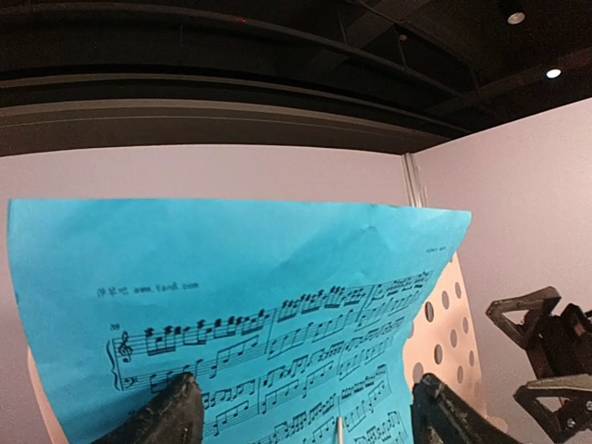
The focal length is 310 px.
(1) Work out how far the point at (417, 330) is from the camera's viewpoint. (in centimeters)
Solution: Close to 24.0cm.
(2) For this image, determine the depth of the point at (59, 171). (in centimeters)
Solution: Close to 44.5cm.
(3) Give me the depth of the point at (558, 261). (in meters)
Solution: I'd say 0.588m.
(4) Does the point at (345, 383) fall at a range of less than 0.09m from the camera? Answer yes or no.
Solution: no
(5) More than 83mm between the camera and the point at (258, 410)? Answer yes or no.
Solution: yes
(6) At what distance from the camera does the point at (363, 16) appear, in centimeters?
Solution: I'd estimate 196.2cm.
